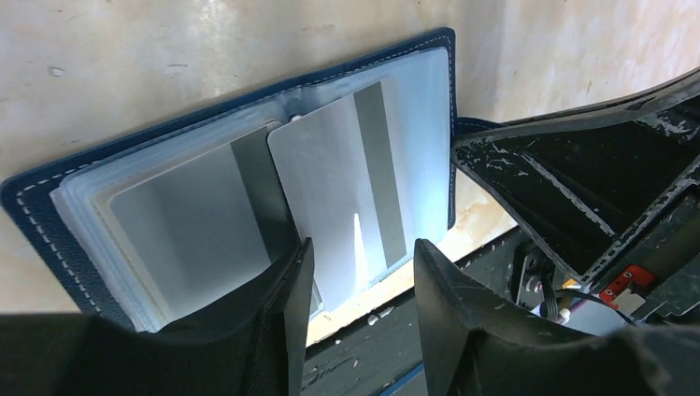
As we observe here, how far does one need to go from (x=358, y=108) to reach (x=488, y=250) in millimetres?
156

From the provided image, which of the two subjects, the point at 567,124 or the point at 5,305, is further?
the point at 567,124

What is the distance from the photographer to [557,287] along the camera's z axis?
32.8cm

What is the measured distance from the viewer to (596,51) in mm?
252

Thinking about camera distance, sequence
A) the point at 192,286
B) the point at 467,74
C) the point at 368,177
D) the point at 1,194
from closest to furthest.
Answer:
1. the point at 1,194
2. the point at 192,286
3. the point at 368,177
4. the point at 467,74

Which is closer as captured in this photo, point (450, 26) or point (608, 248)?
point (608, 248)

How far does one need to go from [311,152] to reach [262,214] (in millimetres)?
27

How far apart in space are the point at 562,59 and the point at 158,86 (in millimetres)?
218

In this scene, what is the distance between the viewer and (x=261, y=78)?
0.128 metres

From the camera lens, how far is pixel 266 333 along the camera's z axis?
0.253ft

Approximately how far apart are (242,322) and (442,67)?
13.2 cm

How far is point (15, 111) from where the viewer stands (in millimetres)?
96

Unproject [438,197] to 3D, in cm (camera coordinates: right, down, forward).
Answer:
(4.3, 0.0, 19.3)

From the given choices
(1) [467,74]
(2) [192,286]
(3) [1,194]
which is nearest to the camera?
(3) [1,194]

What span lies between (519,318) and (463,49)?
0.136 metres

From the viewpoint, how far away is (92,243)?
0.113m

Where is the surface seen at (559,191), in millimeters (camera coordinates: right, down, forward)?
(82, -2, 155)

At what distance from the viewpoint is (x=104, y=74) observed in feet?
0.339

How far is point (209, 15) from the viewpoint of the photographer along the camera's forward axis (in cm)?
11.3

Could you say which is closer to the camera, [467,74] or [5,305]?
[5,305]

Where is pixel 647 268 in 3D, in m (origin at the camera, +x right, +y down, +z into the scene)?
(0.099, 0.024, 0.131)

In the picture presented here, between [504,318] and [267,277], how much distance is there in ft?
0.190

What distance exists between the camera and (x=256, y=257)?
0.469 ft
